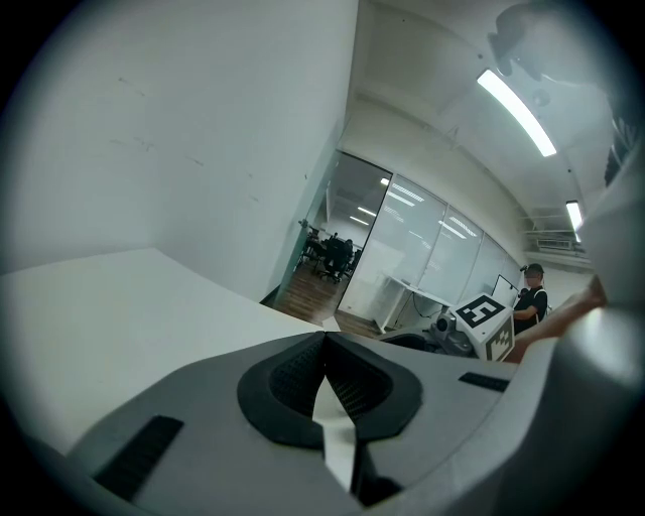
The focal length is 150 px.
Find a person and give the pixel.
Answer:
(529, 303)

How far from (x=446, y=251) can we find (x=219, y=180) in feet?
10.209

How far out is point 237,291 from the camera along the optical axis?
0.883 meters

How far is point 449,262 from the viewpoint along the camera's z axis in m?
2.272

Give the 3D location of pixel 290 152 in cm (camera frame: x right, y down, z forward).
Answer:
(-20.7, -64.8, 82.8)

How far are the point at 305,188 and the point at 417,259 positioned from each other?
2.049 m

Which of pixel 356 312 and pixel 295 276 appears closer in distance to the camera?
pixel 356 312

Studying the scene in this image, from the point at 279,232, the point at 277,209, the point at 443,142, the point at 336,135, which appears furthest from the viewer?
the point at 443,142

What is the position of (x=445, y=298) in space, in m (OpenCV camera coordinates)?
(2.274, 0.788, 2.349)

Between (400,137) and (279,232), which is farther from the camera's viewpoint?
(400,137)

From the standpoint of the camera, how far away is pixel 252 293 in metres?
1.169

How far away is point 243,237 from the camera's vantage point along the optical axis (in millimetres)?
740

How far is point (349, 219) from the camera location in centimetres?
287.3

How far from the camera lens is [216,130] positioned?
31.2 cm

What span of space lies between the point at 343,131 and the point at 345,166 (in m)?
0.566

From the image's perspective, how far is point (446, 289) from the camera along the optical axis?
7.645 ft

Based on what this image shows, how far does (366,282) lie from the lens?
2341 millimetres

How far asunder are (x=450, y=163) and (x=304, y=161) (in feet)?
9.032
